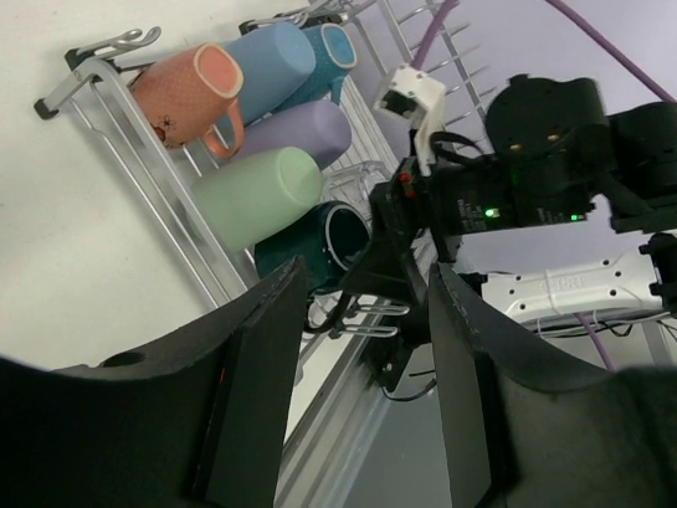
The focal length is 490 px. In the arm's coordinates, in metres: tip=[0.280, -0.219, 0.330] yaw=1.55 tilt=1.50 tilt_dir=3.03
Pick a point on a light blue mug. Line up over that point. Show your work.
Light blue mug: pixel (276, 57)
Going straight down, the gripper lands at: (1, 400)
Gap right in the picture ≈ 0.059 m
Gap up in the picture ≈ 0.282 m
Picture right, in the arm's axes = (cos(yaw), sin(yaw)) = (cos(1.55), sin(1.55)) = (0.021, 1.000)
Picture up, in the arm's axes = (-sin(yaw), cos(yaw)) = (-1.000, 0.021)
Move = gap right × picture right + gap up × picture up = 0.059 × (0.021, 1.000) + 0.282 × (-1.000, 0.021) = (-0.281, 0.065) m
Goal = tip + move = (0.280, -0.219) + (-0.281, 0.065) = (-0.001, -0.154) m
Length of the move = √((-0.281)² + 0.065²) = 0.288 m
Lined up already (within 0.02 m)? 0.288 ≥ 0.02, so no
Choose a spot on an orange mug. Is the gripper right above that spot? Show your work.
Orange mug: pixel (184, 92)
Going straight down, the gripper lands at: (1, 400)
Gap right in the picture ≈ 0.005 m
Gap up in the picture ≈ 0.212 m
Picture right, in the arm's axes = (cos(yaw), sin(yaw)) = (cos(1.55), sin(1.55)) = (0.021, 1.000)
Picture up, in the arm's axes = (-sin(yaw), cos(yaw)) = (-1.000, 0.021)
Move = gap right × picture right + gap up × picture up = 0.005 × (0.021, 1.000) + 0.212 × (-1.000, 0.021) = (-0.212, 0.009) m
Goal = tip + move = (0.280, -0.219) + (-0.212, 0.009) = (0.068, -0.210) m
Length of the move = √((-0.212)² + 0.009²) = 0.212 m
Lined up (within 0.02 m)? 0.212 ≥ 0.02, so no
